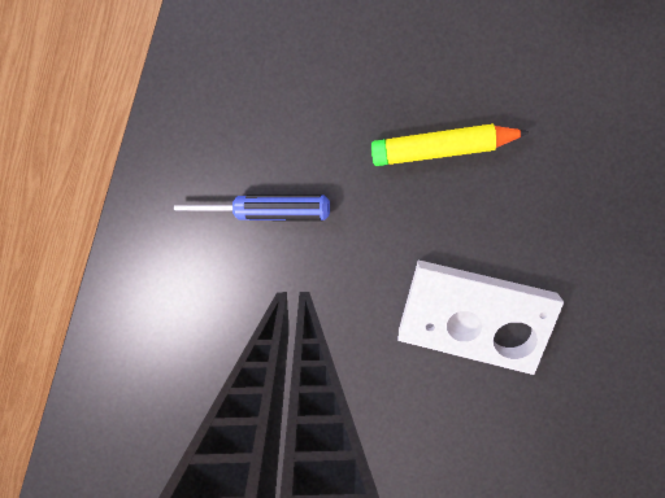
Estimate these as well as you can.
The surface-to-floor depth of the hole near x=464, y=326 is 12 mm.
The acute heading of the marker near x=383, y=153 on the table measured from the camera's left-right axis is 9 deg.
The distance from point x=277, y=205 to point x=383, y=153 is 81 mm.
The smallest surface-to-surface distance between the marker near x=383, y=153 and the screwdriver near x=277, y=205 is 40 mm.
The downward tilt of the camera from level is 69 deg.
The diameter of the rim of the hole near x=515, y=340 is 30 mm.
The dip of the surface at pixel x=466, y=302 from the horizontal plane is 0 deg.
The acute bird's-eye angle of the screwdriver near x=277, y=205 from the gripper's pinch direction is 1 deg.
